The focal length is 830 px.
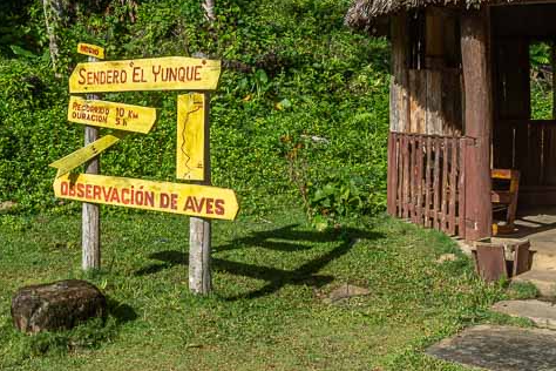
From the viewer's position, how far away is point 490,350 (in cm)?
601

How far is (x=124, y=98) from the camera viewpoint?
46.7 ft

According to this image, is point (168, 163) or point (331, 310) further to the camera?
point (168, 163)

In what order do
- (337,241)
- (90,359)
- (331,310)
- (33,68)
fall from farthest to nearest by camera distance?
(33,68) → (337,241) → (331,310) → (90,359)

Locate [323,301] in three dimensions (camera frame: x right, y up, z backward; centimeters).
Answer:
(40, -103, -747)

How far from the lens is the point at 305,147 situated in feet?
43.5

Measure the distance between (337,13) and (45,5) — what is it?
22.4 feet

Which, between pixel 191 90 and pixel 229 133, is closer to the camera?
pixel 191 90

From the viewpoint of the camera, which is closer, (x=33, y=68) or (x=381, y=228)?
(x=381, y=228)

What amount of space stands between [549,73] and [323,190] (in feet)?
34.3

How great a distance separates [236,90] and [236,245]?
22.3 ft

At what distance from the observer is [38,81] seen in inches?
551

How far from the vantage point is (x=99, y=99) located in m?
8.19

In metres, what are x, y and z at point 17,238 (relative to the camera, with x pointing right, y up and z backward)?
(-3.07, -0.63, -9.71)

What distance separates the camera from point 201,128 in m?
7.01

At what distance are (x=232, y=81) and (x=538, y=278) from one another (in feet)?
30.2

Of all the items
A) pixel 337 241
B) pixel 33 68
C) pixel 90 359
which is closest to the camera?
pixel 90 359

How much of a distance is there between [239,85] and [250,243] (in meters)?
6.86

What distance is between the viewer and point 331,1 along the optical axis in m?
19.4

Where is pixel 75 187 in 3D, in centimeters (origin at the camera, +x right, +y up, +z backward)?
(-195, -2, -795)

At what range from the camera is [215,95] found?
15.4 m

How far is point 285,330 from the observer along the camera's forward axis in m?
6.69

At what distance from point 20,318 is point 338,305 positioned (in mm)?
2675
